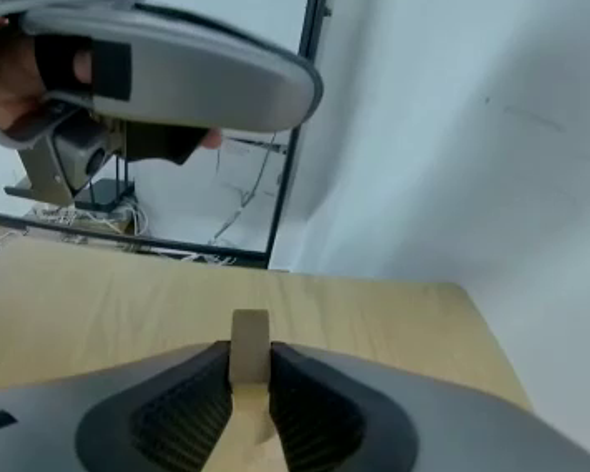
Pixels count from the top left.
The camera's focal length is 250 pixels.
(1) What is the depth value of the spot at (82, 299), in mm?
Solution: About 174 millimeters.
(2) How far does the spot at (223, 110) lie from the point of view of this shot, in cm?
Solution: About 7.4 centimeters.
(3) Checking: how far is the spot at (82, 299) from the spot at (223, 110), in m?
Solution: About 0.219 meters.
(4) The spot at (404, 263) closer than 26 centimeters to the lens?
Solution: Nope.
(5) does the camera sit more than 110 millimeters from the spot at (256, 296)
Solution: Yep.
